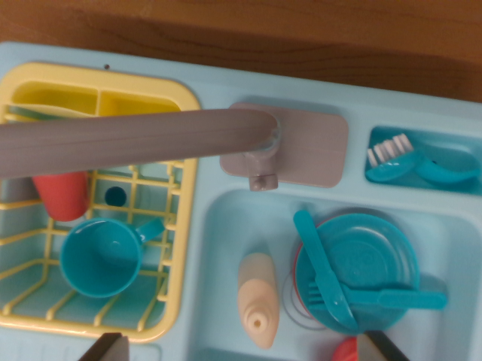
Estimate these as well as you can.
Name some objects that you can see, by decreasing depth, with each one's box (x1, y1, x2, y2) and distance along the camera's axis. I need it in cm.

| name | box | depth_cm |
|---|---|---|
| light blue toy sink | [0, 43, 482, 361] | 38.8 |
| blue cup | [59, 218, 164, 298] | 38.3 |
| blue plate | [295, 214, 419, 335] | 38.2 |
| blue knife | [294, 211, 358, 330] | 37.7 |
| yellow dish rack | [0, 63, 200, 342] | 36.0 |
| red plastic object | [32, 171, 89, 222] | 34.7 |
| blue scrub brush | [366, 133, 480, 185] | 31.3 |
| beige bottle | [237, 253, 279, 349] | 30.5 |
| gray toy faucet | [0, 103, 348, 191] | 19.4 |

